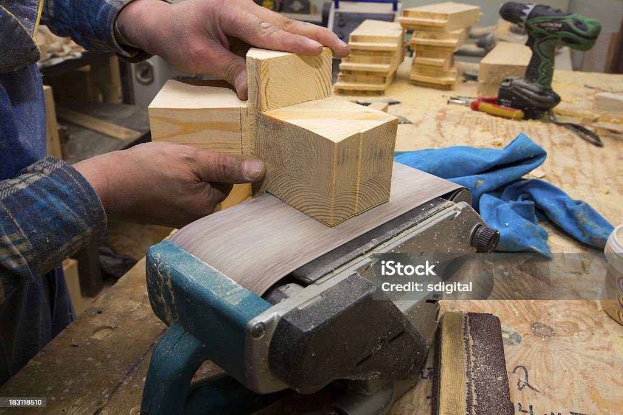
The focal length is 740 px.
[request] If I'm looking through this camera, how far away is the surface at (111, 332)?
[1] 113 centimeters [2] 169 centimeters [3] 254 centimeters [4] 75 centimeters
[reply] [4]
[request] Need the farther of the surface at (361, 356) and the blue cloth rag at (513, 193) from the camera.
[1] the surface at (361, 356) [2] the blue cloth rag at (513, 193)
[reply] [2]
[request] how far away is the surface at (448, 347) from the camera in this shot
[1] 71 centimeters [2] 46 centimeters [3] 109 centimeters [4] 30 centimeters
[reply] [1]
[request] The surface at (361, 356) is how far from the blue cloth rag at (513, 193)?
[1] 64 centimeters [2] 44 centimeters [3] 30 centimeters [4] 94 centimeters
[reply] [2]
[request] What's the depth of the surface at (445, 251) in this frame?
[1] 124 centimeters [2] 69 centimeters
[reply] [2]
